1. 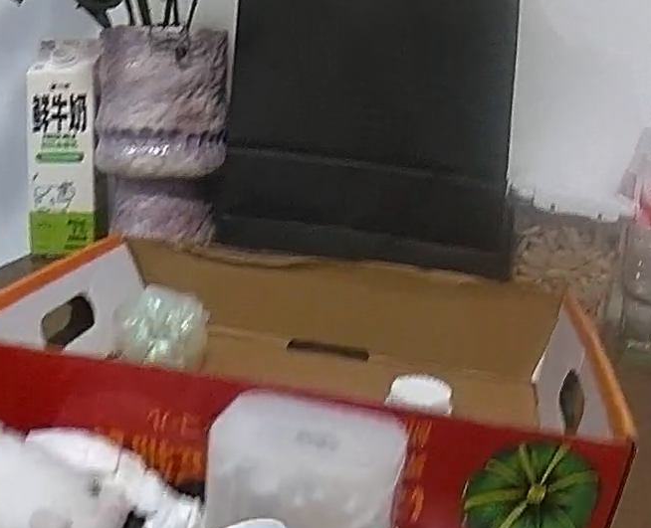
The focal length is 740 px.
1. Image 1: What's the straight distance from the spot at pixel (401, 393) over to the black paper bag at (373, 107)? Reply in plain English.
Straight-line distance, the spot at pixel (401, 393) to the black paper bag at (373, 107): 296 mm.
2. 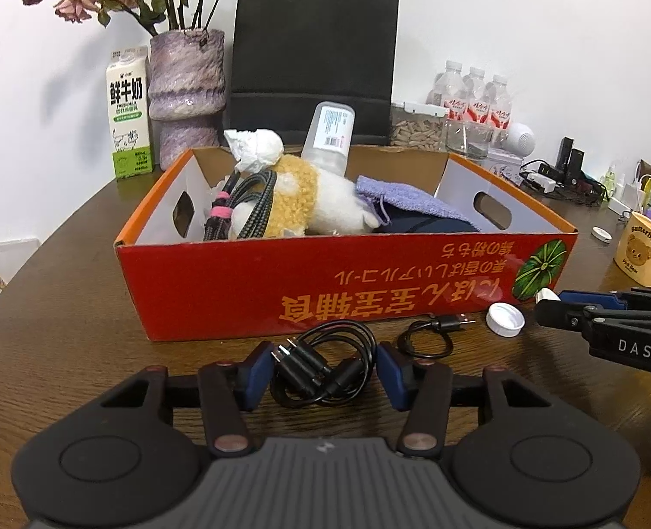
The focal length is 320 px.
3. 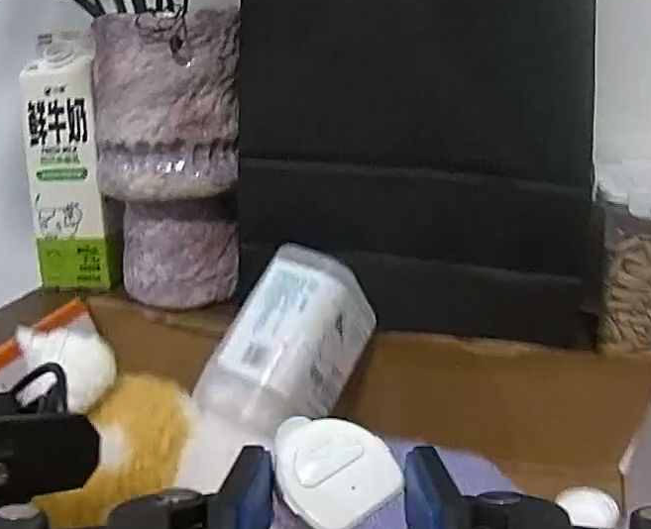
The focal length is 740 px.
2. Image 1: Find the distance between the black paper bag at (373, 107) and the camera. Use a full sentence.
Seen from the camera, the black paper bag at (373, 107) lies at a depth of 643 mm.
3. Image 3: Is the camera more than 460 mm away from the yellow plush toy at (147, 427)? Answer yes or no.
No
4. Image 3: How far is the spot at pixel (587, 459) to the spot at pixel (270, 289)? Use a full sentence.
The real-world distance between the spot at pixel (587, 459) and the spot at pixel (270, 289) is approximately 185 mm.
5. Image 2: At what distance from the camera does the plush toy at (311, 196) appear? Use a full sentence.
Measured from the camera, the plush toy at (311, 196) is 255 mm away.
